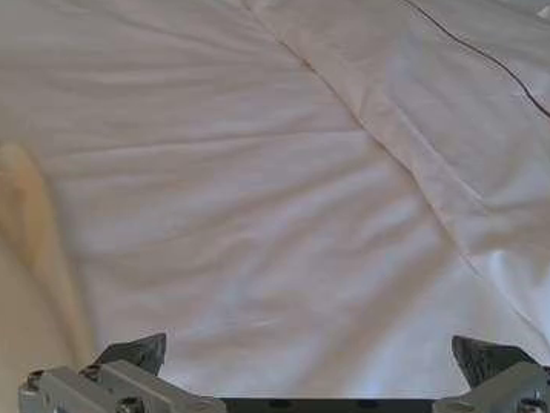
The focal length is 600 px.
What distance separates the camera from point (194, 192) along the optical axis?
0.459 m

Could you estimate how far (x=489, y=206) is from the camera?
472mm

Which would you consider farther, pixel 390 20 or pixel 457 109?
pixel 390 20

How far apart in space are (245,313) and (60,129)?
0.252 m

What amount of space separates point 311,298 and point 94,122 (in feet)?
0.871

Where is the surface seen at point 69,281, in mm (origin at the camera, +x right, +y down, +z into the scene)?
(-114, 42, 335)

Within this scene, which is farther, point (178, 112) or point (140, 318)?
point (178, 112)

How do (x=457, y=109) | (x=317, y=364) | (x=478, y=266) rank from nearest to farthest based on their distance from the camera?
(x=317, y=364)
(x=478, y=266)
(x=457, y=109)

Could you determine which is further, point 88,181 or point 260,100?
point 260,100

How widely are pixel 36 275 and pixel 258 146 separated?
24.8cm

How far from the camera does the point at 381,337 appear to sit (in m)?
0.364

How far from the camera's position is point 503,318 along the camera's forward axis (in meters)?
0.389

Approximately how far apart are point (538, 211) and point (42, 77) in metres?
0.468

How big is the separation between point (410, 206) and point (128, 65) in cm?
34.8

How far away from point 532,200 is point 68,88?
42.9cm

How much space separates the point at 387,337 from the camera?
364 mm

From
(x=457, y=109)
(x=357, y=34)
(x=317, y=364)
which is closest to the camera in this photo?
(x=317, y=364)

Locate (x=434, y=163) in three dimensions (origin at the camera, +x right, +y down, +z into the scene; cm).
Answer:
(13.5, -3.7, 51.1)

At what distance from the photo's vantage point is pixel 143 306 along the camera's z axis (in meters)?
0.352

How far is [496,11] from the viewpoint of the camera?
862 mm

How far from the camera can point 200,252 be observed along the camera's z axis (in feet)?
1.317

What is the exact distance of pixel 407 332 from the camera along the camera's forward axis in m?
0.370

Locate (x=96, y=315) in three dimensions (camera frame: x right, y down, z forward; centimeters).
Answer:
(-10.1, 6.1, 33.9)
